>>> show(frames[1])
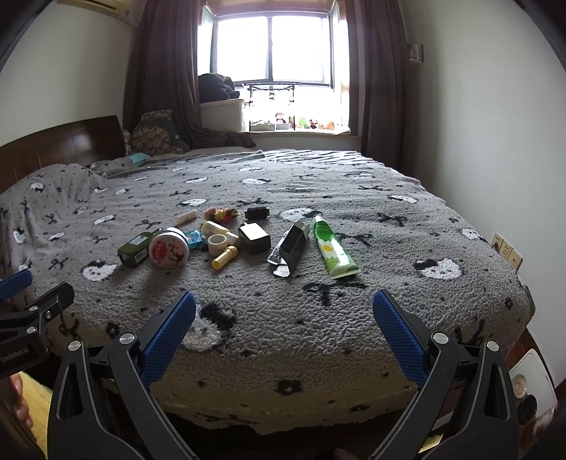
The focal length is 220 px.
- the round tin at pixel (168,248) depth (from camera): 309 mm.
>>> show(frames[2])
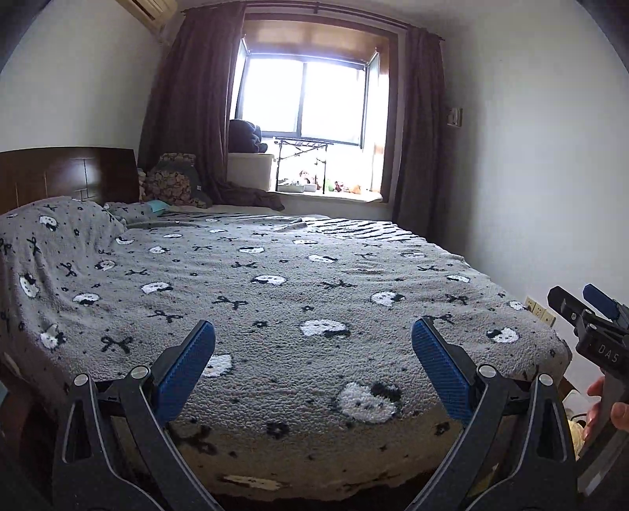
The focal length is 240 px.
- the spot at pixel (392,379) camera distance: 323 mm.
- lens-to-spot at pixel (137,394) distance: 51 mm.
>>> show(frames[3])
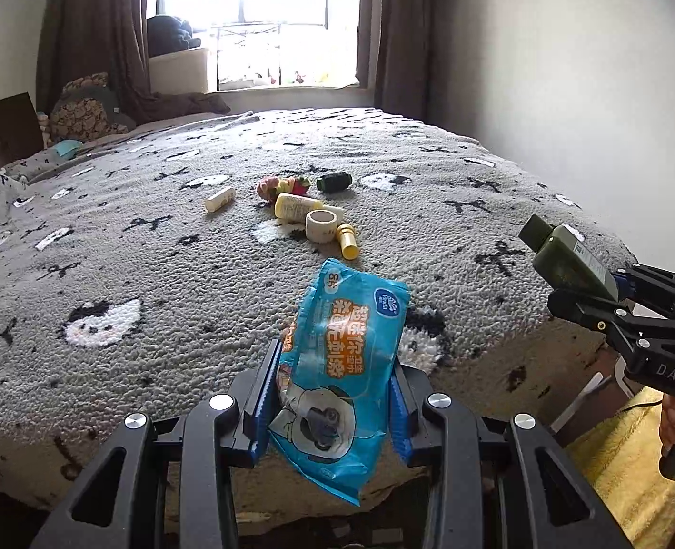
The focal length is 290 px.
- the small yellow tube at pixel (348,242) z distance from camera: 292 mm.
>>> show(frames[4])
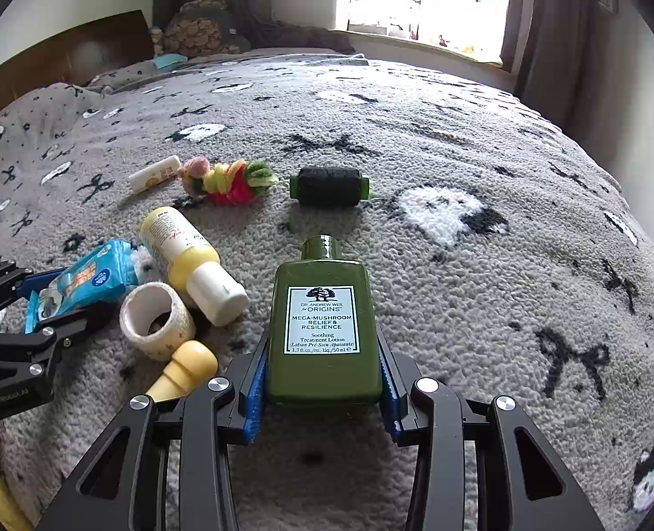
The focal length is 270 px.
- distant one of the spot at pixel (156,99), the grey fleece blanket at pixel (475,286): The spot at pixel (156,99).
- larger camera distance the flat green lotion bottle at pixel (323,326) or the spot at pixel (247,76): The spot at pixel (247,76).
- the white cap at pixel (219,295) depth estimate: 118 mm.
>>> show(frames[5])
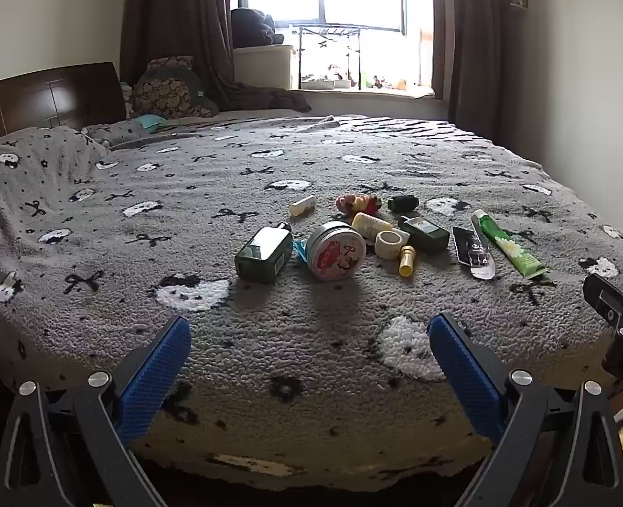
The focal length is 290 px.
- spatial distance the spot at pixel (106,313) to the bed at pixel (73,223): 360 mm.
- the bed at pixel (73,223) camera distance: 482 mm.
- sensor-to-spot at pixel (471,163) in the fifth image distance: 721 mm.
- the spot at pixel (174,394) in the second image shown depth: 66 mm.
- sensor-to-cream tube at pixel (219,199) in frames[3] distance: 378 mm.
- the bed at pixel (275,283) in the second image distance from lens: 631 mm.
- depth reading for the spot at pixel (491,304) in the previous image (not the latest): 136 mm.
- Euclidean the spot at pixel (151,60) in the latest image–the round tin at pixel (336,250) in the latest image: 1932 mm.
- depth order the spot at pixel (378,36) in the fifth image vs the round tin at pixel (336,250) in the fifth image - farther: The spot at pixel (378,36) in the fifth image.
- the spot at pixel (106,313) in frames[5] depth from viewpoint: 286 mm.
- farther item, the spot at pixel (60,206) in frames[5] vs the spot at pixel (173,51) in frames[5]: The spot at pixel (173,51) in frames[5].
